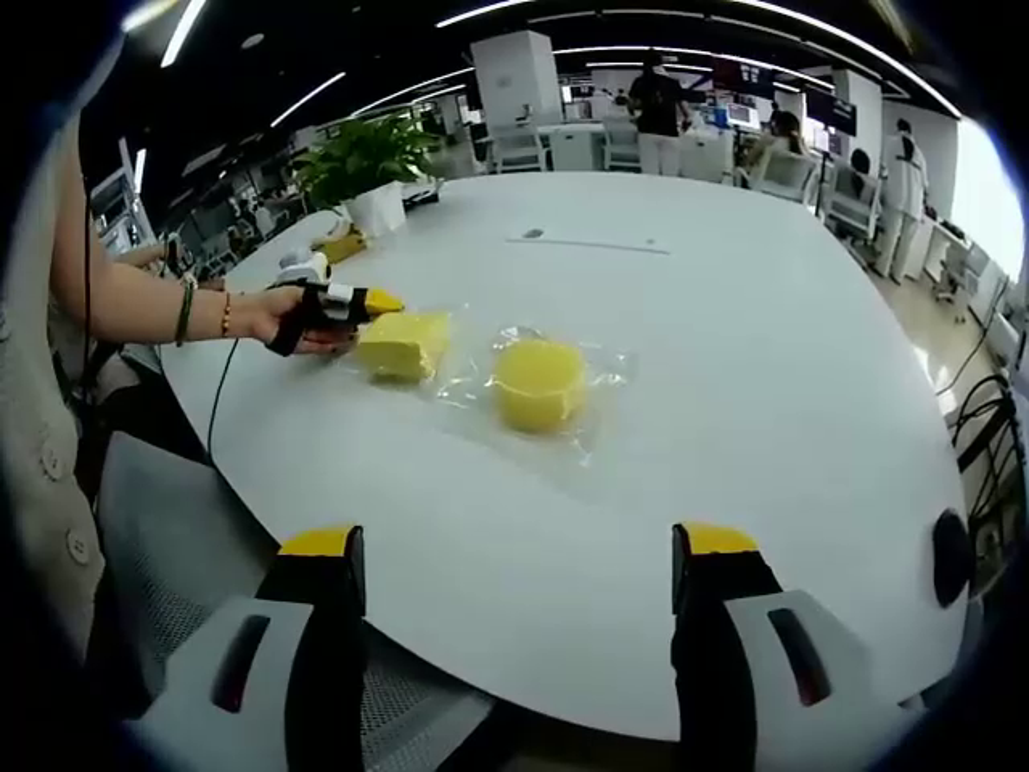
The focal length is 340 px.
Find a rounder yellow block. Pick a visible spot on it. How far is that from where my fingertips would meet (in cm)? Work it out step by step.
Where the fingertips would meet: at (545, 519), depth ≈ 12.8 cm
Rounder yellow block: at (541, 373), depth ≈ 27.2 cm
Ahead = object depth - fingertip depth = 27.2 - 12.8 = 14.4 cm
Right of the fingertips ≈ 0.8 cm
Down from the fingertips ≈ -6.1 cm
Total distance = √(ahead² + right² + down²) = √(14.4² + 0.8² + (-6.1)²) = 15.7 cm
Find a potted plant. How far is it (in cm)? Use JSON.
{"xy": [362, 168], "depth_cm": 60.9}
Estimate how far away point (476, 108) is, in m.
4.209
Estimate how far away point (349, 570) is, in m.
0.075
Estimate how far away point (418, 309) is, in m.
0.458
